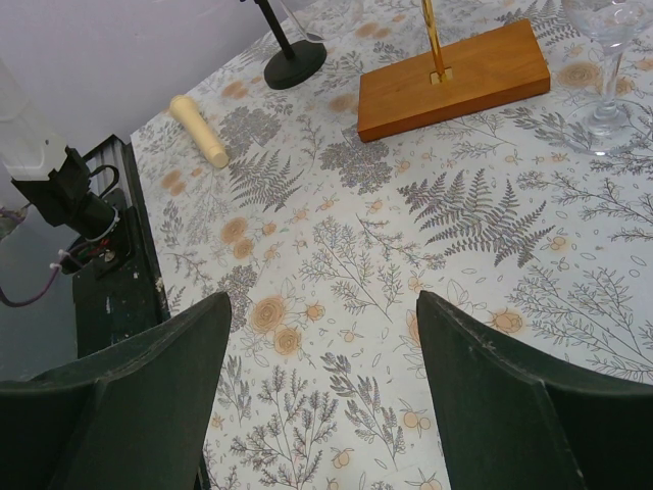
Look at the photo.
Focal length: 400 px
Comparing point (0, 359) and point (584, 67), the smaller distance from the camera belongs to point (584, 67).
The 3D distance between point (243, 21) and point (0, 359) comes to 74.0 centimetres.
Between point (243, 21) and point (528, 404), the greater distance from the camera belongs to point (243, 21).
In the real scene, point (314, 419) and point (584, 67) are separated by 44.6 centimetres, point to point.
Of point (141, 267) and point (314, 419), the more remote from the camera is point (141, 267).
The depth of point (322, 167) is 50.7 centimetres.
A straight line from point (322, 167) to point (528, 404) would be 45.9 centimetres long.
